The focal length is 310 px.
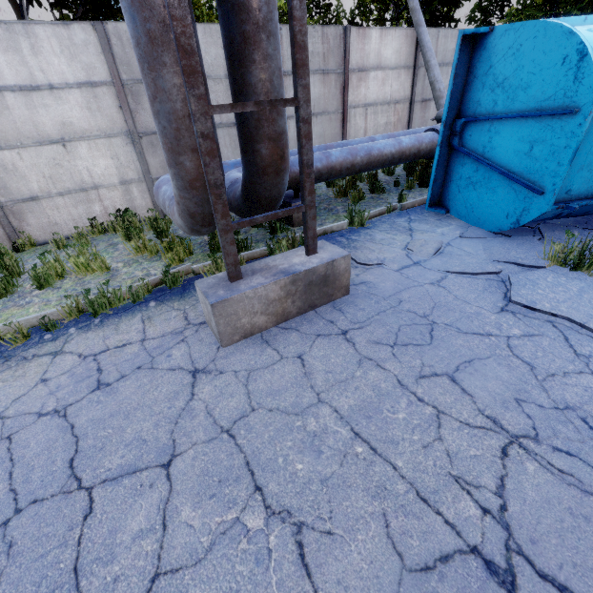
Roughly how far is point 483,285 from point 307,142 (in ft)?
9.28

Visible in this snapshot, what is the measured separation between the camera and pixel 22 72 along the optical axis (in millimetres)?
5438

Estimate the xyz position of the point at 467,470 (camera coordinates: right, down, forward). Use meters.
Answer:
(1.15, 1.17, 2.06)

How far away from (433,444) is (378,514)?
2.15 ft

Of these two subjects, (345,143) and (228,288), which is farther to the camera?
(345,143)

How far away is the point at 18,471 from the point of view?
230 centimetres

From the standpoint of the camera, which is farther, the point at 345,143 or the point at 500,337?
the point at 345,143

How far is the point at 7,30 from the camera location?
16.9 ft

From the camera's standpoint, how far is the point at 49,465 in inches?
91.5

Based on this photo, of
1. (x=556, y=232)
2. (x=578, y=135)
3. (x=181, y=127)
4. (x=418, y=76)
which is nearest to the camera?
(x=181, y=127)

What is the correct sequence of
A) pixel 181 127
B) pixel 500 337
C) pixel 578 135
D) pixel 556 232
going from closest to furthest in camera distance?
1. pixel 181 127
2. pixel 500 337
3. pixel 578 135
4. pixel 556 232

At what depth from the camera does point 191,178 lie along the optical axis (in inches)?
123

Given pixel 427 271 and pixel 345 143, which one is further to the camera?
pixel 345 143

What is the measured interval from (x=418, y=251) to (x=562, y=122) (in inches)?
89.3

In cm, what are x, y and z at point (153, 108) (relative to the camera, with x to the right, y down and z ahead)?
(-135, -177, 286)

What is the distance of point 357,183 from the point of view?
29.6ft

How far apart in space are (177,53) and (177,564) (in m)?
3.39

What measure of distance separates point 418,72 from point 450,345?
34.5 ft

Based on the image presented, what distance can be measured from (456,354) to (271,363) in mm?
1804

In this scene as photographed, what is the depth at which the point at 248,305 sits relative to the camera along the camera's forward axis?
322 centimetres

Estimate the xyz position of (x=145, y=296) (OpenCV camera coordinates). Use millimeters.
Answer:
(-2179, 6, 4380)

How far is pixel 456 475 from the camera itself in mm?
2046

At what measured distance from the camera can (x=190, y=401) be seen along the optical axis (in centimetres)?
273
